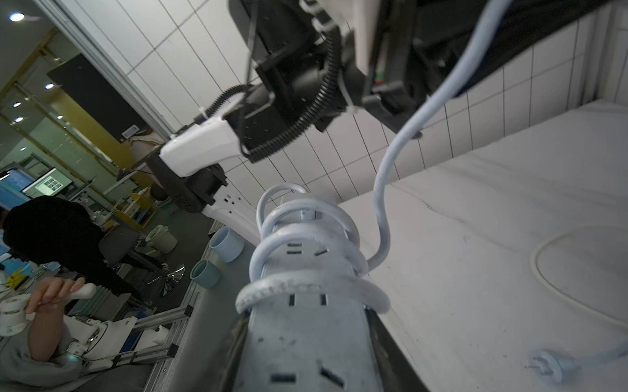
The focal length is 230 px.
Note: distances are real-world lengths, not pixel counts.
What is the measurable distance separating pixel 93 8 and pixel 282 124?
1.925 feet

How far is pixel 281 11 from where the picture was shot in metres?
0.190

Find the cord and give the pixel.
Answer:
(306, 283)

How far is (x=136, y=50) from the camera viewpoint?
518mm

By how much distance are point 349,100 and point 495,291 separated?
1.375ft

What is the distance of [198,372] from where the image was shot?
1.857ft

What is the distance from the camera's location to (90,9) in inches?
18.54

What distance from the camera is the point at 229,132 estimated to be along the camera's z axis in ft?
0.976

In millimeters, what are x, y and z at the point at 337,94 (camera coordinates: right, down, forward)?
(22, -89, 214)

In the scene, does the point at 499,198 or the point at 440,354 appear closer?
the point at 440,354

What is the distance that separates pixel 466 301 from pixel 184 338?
2.450 feet

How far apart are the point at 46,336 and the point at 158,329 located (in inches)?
10.53

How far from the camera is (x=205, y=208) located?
401 millimetres

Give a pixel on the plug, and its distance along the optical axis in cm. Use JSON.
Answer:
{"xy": [552, 366], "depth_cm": 32.3}

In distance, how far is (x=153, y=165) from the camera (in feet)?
1.146

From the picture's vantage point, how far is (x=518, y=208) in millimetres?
487

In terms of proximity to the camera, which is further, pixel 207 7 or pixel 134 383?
pixel 134 383

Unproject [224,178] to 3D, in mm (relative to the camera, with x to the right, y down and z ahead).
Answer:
(-173, -31, 426)

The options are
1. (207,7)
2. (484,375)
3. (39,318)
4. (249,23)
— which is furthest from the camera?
(39,318)
